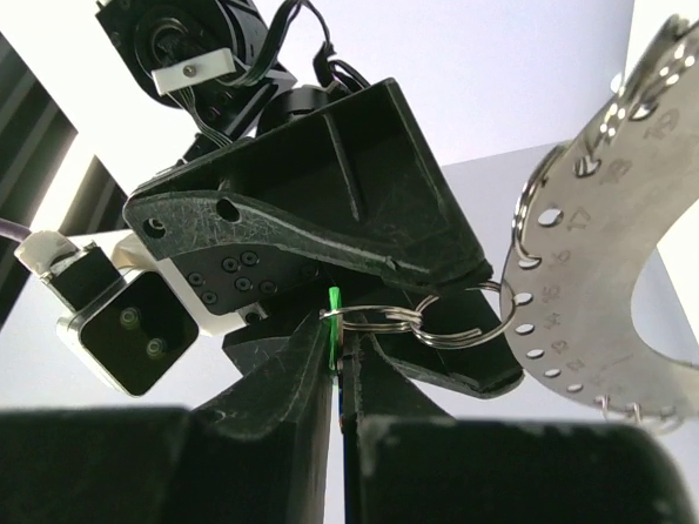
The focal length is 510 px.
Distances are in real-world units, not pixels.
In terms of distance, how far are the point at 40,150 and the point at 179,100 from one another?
261.6cm

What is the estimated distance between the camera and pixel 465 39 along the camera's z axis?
0.754 meters

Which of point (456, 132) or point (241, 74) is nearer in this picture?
point (241, 74)

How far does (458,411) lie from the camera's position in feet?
2.254

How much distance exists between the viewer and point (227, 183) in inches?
6.71

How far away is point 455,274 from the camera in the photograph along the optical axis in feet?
0.388

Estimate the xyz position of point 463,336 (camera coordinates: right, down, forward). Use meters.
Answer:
(0.033, 0.022, 0.148)

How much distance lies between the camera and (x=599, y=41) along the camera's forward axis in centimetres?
75.7

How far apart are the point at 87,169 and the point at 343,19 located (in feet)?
7.323

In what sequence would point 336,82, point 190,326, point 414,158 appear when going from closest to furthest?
point 414,158, point 190,326, point 336,82

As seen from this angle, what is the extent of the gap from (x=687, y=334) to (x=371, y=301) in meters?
0.661

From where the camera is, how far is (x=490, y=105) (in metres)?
0.851

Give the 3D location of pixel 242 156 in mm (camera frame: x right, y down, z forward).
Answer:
(-36, -35, 170)

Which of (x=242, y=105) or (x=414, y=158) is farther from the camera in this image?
(x=242, y=105)

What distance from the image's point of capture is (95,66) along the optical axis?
2.866 feet

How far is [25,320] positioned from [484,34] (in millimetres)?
957

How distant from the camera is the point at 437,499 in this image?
30 millimetres

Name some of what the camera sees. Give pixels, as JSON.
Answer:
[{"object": "keyring", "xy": [528, 200]}, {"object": "small split ring", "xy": [387, 320]}]
